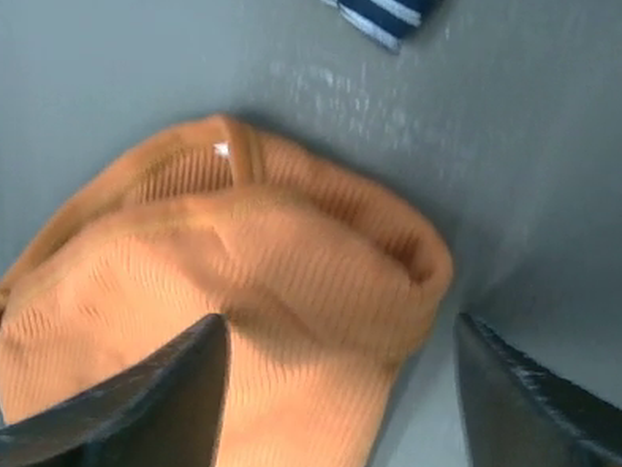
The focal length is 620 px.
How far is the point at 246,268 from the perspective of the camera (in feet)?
0.498

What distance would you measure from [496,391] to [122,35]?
14.0 cm

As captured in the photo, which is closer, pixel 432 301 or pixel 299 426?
pixel 432 301

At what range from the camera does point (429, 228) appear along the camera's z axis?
0.143 m

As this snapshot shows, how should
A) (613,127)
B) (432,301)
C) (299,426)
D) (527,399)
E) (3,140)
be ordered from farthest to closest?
(3,140) > (299,426) > (432,301) > (613,127) > (527,399)

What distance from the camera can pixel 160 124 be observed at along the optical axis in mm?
183

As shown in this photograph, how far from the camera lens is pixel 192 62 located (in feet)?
0.555

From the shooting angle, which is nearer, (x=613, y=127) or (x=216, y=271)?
(x=613, y=127)

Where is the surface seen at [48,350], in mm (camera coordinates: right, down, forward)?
(-88, 40, 214)

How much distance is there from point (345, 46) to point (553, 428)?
0.096m

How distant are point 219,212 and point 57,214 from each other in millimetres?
81

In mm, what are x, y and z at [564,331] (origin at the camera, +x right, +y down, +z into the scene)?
(57, 22, 135)

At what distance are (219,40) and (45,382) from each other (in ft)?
0.453

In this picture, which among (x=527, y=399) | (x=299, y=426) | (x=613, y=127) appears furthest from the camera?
(x=299, y=426)

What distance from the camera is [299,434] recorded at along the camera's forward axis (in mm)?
168

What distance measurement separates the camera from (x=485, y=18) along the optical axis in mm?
123

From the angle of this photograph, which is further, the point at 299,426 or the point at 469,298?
the point at 299,426

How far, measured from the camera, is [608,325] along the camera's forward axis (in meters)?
0.129

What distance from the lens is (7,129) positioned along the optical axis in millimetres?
225

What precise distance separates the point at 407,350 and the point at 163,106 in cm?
9.7

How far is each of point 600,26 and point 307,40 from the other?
6.6 cm

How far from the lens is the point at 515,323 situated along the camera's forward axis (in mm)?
141

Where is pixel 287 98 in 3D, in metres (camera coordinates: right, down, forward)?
(-0.006, -0.034, 0.156)
